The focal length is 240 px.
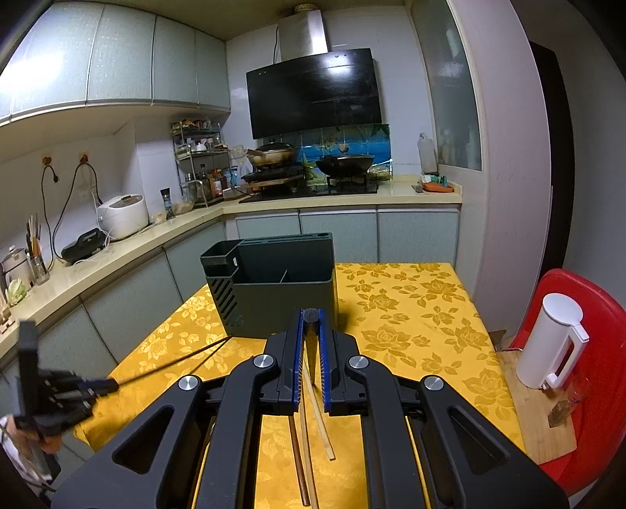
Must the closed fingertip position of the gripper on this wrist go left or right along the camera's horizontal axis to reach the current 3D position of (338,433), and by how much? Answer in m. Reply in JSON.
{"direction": "right", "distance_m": 0.031}

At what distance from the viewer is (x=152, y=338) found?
16.49 inches

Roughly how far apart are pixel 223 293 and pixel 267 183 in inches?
36.82

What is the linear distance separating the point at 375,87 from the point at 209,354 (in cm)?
151.0

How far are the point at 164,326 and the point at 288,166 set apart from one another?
1.10 metres

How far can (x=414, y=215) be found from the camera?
98.4cm

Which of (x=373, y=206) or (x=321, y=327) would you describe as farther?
(x=373, y=206)

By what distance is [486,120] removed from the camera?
52.4 centimetres

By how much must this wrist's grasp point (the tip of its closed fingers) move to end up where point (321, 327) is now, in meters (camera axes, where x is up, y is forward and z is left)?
(0.005, -0.024, -0.004)

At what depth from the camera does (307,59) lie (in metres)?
1.15

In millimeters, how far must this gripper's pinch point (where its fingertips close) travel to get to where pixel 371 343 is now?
278

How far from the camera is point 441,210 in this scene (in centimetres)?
93.7

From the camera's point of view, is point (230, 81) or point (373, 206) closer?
point (373, 206)

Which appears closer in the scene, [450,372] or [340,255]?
[450,372]

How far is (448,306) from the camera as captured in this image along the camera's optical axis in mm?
412

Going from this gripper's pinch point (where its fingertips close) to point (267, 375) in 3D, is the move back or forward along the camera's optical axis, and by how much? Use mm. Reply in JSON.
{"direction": "back", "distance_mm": 57}

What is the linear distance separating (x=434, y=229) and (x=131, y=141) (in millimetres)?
1687

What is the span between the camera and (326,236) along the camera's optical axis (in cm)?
37.3

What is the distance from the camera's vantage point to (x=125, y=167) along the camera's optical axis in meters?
1.07

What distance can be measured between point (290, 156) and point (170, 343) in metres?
1.17

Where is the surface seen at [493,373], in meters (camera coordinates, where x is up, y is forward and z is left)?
(-0.169, 0.244, -0.266)

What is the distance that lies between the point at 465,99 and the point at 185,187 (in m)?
1.61

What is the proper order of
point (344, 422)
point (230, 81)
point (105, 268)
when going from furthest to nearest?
point (230, 81), point (105, 268), point (344, 422)

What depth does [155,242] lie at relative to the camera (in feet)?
2.69

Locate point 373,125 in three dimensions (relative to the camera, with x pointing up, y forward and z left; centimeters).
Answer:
(84.3, 134.9, -40.5)

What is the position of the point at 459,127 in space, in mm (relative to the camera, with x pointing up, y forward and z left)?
(576, 806, -659)

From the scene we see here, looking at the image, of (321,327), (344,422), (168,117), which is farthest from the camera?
(168,117)
